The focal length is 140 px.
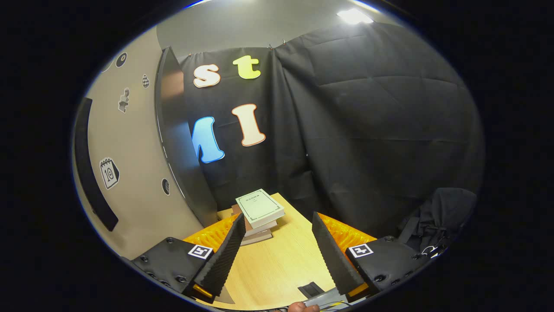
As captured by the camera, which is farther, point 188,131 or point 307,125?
point 307,125

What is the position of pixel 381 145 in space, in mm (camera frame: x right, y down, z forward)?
(523, -76, 549)

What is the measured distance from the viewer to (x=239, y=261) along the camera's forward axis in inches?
16.41

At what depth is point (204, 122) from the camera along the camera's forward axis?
703 millimetres

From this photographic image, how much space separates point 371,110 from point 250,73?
2.786 feet

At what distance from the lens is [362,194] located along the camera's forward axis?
0.693 m

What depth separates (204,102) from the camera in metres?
0.698

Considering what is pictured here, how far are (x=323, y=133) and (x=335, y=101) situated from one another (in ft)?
0.757

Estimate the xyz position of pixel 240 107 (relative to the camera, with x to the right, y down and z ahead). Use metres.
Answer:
(-0.238, -0.377, 0.816)

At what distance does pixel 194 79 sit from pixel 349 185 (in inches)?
48.92

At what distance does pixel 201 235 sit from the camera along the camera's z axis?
0.090 m

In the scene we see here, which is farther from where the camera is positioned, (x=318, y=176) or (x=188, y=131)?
(x=318, y=176)

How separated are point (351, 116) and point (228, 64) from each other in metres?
0.924

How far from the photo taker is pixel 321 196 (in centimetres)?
91.9

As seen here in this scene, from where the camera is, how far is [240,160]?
85.0 centimetres

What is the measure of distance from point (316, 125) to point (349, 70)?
17.31 inches

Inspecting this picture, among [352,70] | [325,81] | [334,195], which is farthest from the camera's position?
[334,195]

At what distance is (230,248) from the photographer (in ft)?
0.284

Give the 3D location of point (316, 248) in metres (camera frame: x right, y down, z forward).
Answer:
(0.156, 0.409, 0.432)

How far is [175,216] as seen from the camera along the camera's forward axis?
0.239m

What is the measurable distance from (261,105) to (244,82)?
0.776ft

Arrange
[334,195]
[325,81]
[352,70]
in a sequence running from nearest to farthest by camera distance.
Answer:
[352,70], [325,81], [334,195]

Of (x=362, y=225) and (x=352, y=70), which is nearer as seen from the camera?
(x=352, y=70)
